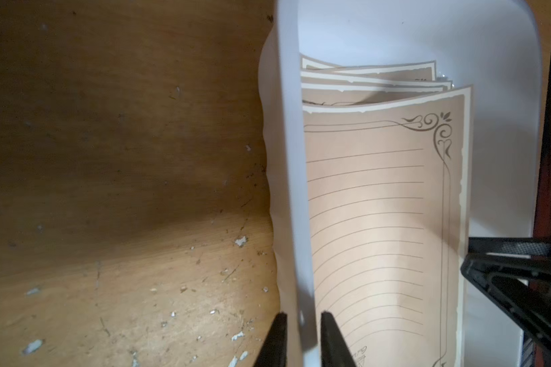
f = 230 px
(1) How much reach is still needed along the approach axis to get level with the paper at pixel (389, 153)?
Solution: Measured along the approach axis, the fingertips are short of the paper at pixel (389, 153) by 11.1 cm.
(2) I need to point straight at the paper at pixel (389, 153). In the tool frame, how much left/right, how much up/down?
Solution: To center the paper at pixel (389, 153) on the tool axis, the gripper moves 7.1 cm right and 3.6 cm up.
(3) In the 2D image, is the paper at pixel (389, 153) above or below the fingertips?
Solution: The paper at pixel (389, 153) appears above the fingertips in the 2D image.
